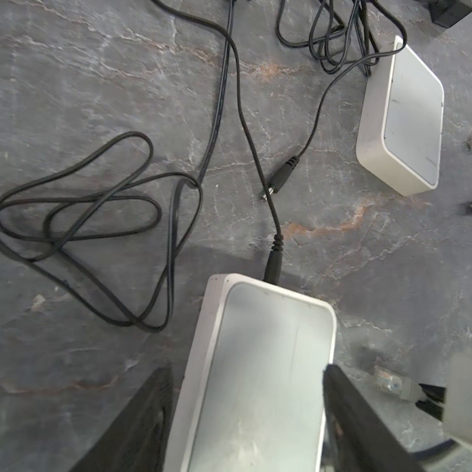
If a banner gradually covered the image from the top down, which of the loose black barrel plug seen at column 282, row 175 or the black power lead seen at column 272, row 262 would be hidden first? the loose black barrel plug
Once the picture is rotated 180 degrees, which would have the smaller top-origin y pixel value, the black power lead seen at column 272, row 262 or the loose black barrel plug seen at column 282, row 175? the black power lead
